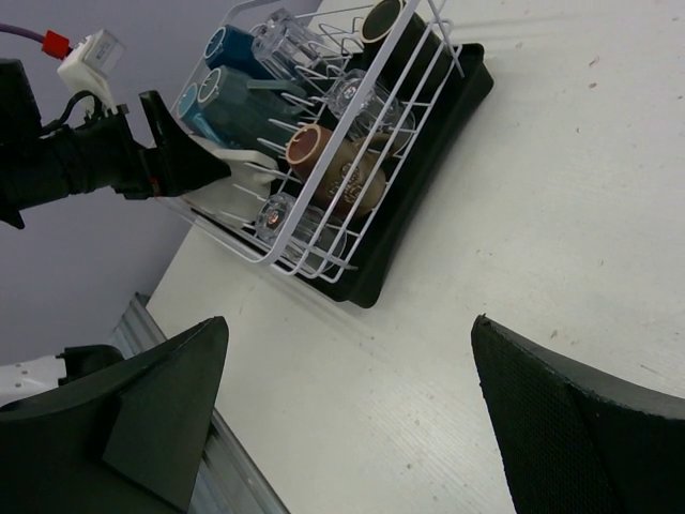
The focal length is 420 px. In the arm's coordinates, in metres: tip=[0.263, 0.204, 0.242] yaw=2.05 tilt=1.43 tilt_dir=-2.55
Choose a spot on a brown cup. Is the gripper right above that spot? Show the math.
Brown cup: at (310, 139)
Spot straight below the gripper: (539, 408)
Gap right in the image ≈ -0.104 m
Gap up in the image ≈ 0.213 m
Image right, in the arm's axes = (cos(yaw), sin(yaw)) = (cos(2.05), sin(2.05)) = (-0.461, 0.887)
Image up, in the arm's axes = (-sin(yaw), cos(yaw)) = (-0.887, -0.461)
Move = gap right × image right + gap up × image up = -0.104 × (-0.461, 0.887) + 0.213 × (-0.887, -0.461) = (-0.141, -0.190) m
New position = tip + move = (0.263, 0.204) + (-0.141, -0.190) = (0.122, 0.014) m
Distance to move = √((-0.141)² + (-0.190)²) = 0.237 m
Lined up (within 0.02 m)? 0.237 ≥ 0.02, so no
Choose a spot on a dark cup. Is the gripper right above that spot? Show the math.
Dark cup: at (379, 21)
Spot straight below the gripper: (539, 408)
Gap right in the image ≈ -0.031 m
Gap up in the image ≈ 0.316 m
Image right, in the arm's axes = (cos(yaw), sin(yaw)) = (cos(2.05), sin(2.05)) = (-0.461, 0.887)
Image up, in the arm's axes = (-sin(yaw), cos(yaw)) = (-0.887, -0.461)
Move = gap right × image right + gap up × image up = -0.031 × (-0.461, 0.887) + 0.316 × (-0.887, -0.461) = (-0.266, -0.173) m
New position = tip + move = (0.263, 0.204) + (-0.266, -0.173) = (-0.003, 0.031) m
Distance to move = √((-0.266)² + (-0.173)²) = 0.317 m
Lined up (within 0.02 m)? 0.317 ≥ 0.02, so no
